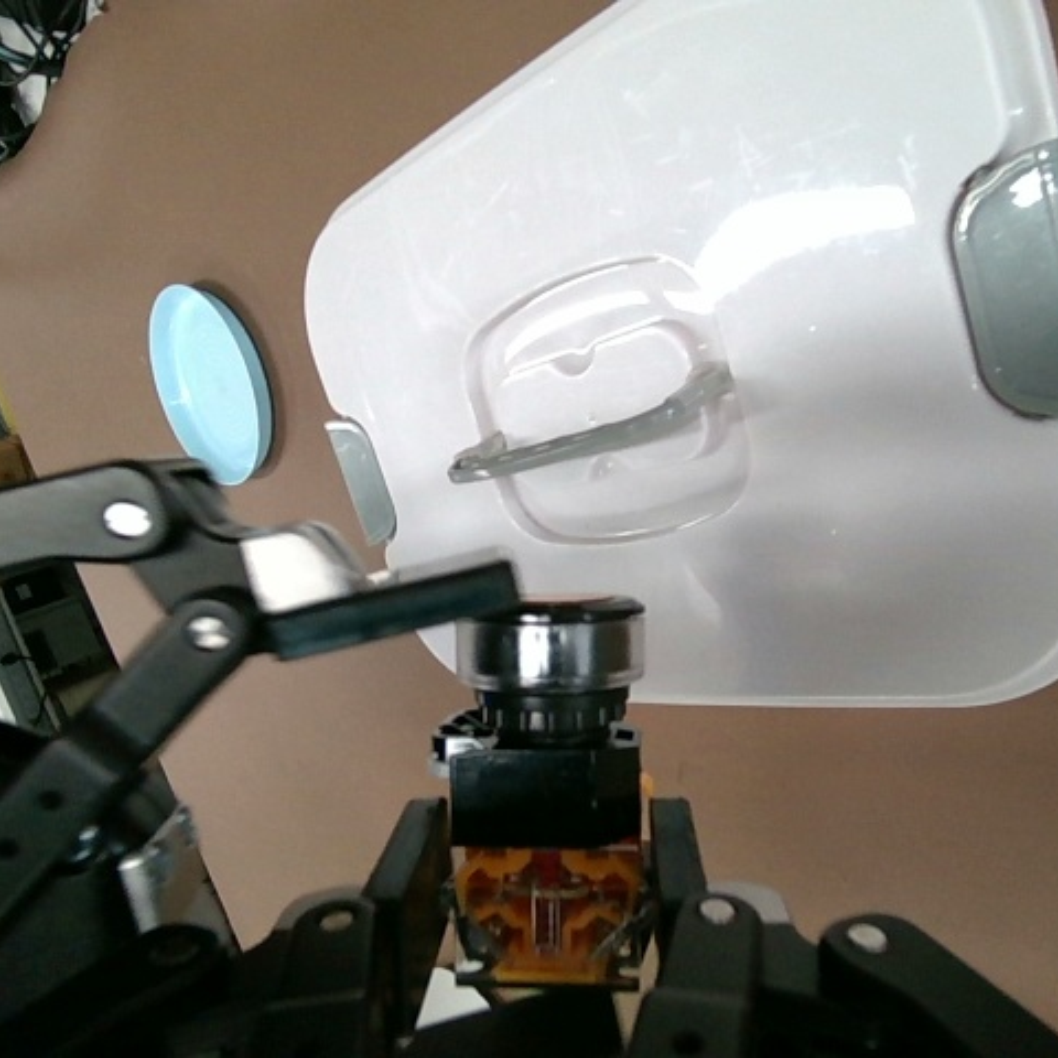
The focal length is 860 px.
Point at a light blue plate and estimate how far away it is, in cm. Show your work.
Position in the image: (208, 369)
Edge pixels: (183, 284), (239, 481)
Span in the image = √((239 − 183)² + (481 − 284)²) = 205 px
Actual span ≈ 17.9 cm
Distance from the camera = focal length × actual span / span in the image = 860 × 17.9 / 205 = 75.1 cm
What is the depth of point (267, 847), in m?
1.073
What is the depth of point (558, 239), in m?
0.304
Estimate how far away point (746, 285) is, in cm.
26.0
